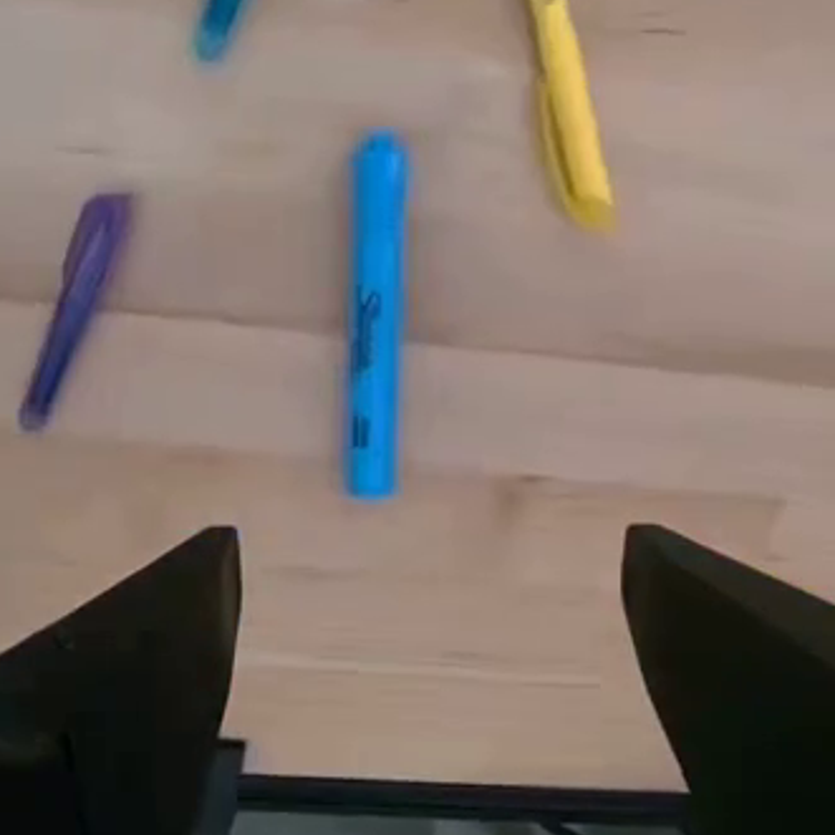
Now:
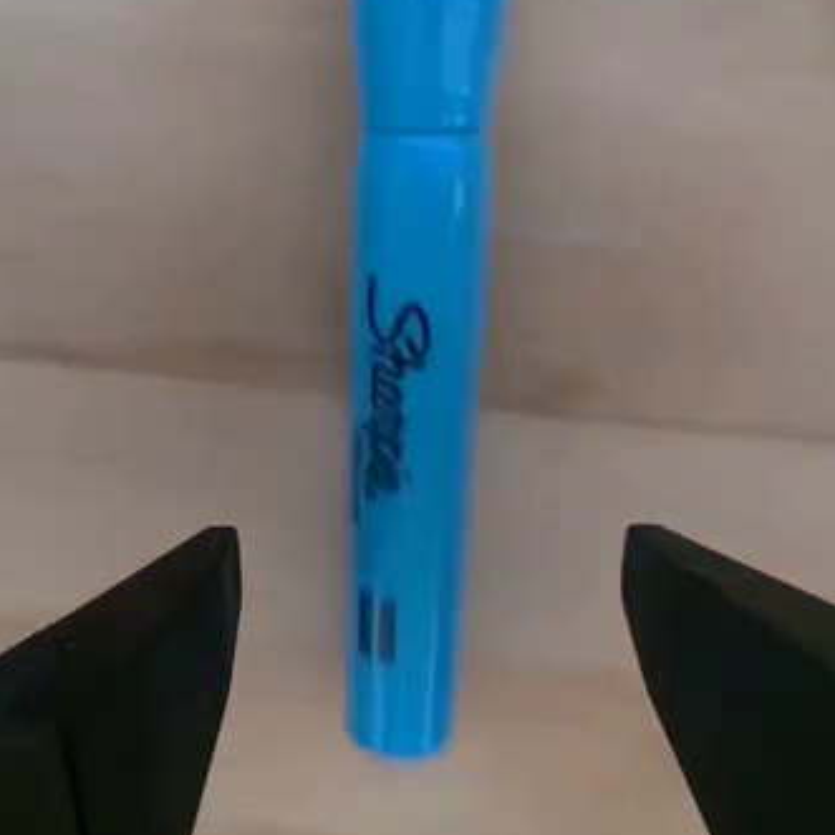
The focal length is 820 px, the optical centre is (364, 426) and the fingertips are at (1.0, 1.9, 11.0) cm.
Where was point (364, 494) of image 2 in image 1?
[354, 372]
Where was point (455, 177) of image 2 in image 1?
[390, 244]
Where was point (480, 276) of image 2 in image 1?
[395, 283]
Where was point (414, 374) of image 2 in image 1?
[376, 320]
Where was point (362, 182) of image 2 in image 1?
[355, 248]
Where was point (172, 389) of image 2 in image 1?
[269, 334]
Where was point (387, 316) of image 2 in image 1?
[364, 297]
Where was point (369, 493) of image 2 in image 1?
[357, 370]
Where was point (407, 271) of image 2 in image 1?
[374, 282]
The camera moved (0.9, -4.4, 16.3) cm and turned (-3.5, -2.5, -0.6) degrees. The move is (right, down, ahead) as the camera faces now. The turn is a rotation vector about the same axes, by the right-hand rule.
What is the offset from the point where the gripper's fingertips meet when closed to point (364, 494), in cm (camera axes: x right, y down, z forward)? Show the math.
Same point in image 1: (354, 372)
Lens distortion: small
Without the rotation = (354, 372) rotated by (3.5, 2.5, 0.6) degrees = (391, 321)
Shift in y = 321 − 494 = -173 px
Pixels from centre = 321 − 426 = -105 px
Depth = (focal length × move down − pixels from centre × move ahead) ÷ shift = (820 × (-4.4) − (-105) × 16.3) ÷ (-173) = (-3608 − (-1711.5)) ÷ (-173) = -1896.5 ÷ (-173) = 11.0 cm
Right of the camera = (x − centre x) × depth ÷ focal length = (364 − 364) × 11.0 ÷ 820 = 0.0 cm
Down from the camera = (y − centre y) × depth ÷ focal length = (494 − 426) × 11.0 ÷ 820 = 0.9 cm
Offset = (right, down, depth) − fingertips = (0.0, 0.9, 11.0) − (1.0, 1.9, 11.0) = (-1.0, -1.0, 0.0) cm
Between the fingers? yes
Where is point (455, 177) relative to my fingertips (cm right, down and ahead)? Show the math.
Same point in image 1: (390, 244)
Lens distortion: small, but the point shifts too little to triangulate reliably
Estimated depth ≈ 9.5 cm
Right of the camera = (x − centre x) × depth ÷ focal length = (455 − 364) × 9.5 ÷ 820 = 1.1 cm
Down from the camera = (y − centre y) × depth ÷ focal length = (177 − 426) × 9.5 ÷ 820 = -2.9 cm
Offset = (right, down, depth) − fingertips = (1.1, -2.9, 9.5) − (1.0, 1.9, 11.0) = (0.1, -4.8, -1.5) cm
Between the fingers? no
